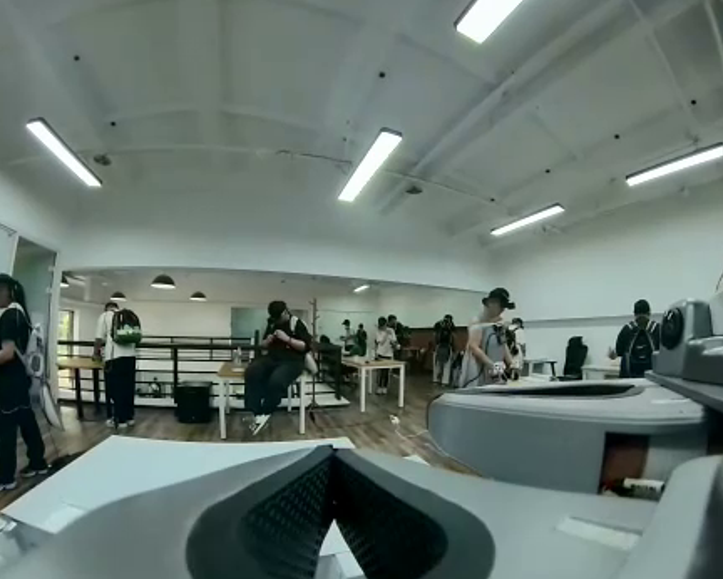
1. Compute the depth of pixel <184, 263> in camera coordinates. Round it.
Around 314 centimeters
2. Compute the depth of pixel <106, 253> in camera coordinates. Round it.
Around 263 centimeters
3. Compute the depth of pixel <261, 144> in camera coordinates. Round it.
Around 295 centimeters
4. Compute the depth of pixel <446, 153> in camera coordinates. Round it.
Around 309 centimeters
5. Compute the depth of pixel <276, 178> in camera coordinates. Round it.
Around 362 centimeters
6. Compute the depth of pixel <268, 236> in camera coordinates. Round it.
Around 372 centimeters
